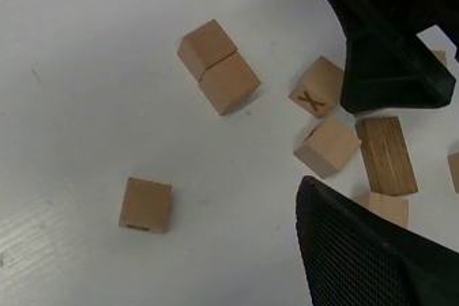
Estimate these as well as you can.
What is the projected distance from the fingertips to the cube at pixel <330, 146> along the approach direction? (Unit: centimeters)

Approximately 14.6 centimeters.

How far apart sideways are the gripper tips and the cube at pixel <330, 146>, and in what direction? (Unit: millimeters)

Probably 124 millimeters to the right.

